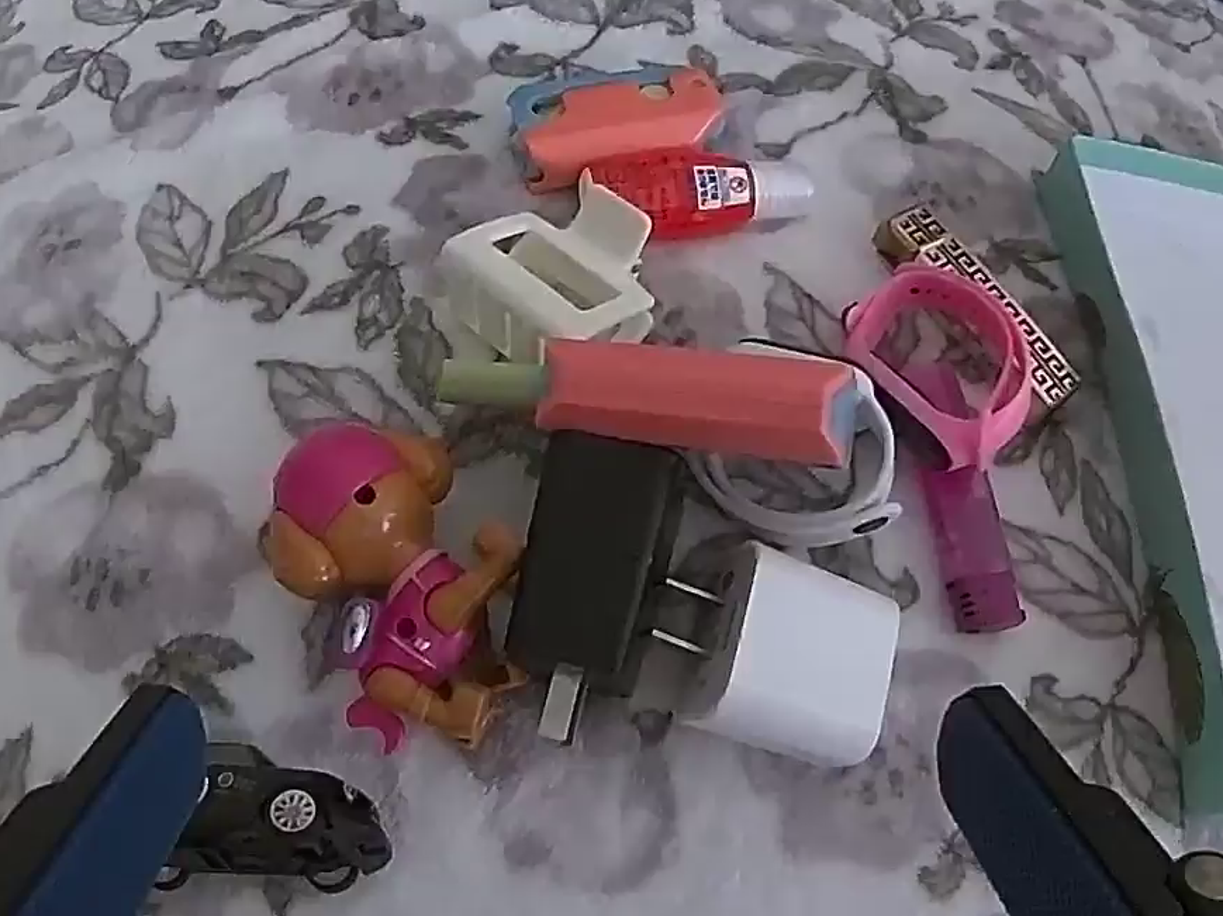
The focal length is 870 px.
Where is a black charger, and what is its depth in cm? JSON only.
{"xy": [594, 570], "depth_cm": 18.0}
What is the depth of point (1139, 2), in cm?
36.5
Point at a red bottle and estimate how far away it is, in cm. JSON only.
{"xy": [693, 190], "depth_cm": 25.4}
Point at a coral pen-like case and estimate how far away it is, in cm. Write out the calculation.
Pixel: (700, 394)
Edges: (643, 442), (654, 347)
Span in the image = √((654 − 643)² + (442 − 347)²) = 96 px
True span ≈ 2.1 cm
Distance from the camera = focal length × true span ÷ span in the image = 870 × 2.1 ÷ 96 = 19.0 cm
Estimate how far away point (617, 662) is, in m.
0.17
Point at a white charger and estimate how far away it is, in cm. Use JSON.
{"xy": [798, 654], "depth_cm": 17.9}
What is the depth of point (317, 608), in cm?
21.2
